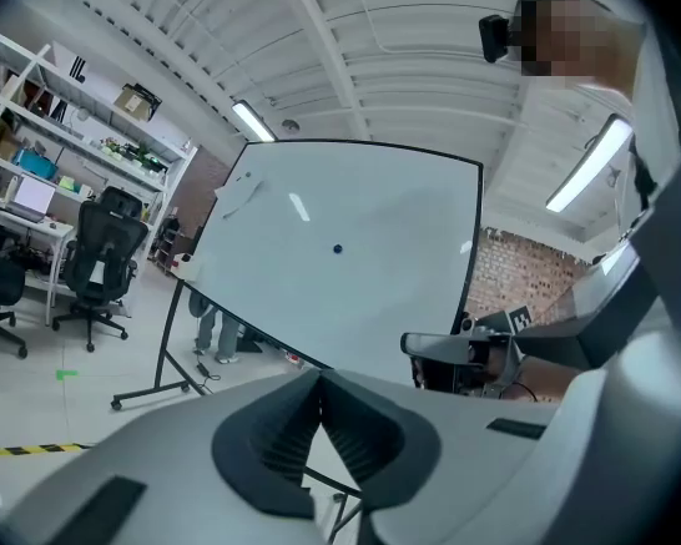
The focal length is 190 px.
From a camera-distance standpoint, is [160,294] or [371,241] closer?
[371,241]

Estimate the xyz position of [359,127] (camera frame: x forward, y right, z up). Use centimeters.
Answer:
(201.6, 27.5, 181.4)

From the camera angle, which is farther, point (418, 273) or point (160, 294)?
point (160, 294)

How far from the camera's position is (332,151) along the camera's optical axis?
32.39 inches

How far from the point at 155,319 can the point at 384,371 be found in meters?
2.84

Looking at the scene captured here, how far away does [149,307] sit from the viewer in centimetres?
189.3

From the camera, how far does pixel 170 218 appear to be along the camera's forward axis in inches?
135.22

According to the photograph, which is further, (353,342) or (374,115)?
(374,115)

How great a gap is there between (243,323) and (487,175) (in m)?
3.23

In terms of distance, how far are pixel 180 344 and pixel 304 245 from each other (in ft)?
7.09

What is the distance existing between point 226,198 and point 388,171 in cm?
87.9

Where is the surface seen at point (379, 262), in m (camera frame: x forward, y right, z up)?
(0.680, 0.143, 0.036)

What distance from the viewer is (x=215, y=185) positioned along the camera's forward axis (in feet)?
11.46

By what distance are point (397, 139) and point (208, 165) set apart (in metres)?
4.31

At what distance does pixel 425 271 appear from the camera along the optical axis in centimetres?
63.9

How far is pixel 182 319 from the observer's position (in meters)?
2.13

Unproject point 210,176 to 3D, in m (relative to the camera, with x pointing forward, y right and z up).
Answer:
(3.582, -3.083, 2.331)

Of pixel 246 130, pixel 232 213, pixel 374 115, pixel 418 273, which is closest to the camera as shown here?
pixel 418 273

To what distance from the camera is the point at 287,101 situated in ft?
6.50

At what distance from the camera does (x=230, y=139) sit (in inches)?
109.51

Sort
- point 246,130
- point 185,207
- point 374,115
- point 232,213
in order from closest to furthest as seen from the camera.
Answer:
point 232,213, point 374,115, point 246,130, point 185,207

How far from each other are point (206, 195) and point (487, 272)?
18.129 feet

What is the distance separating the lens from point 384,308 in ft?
2.12
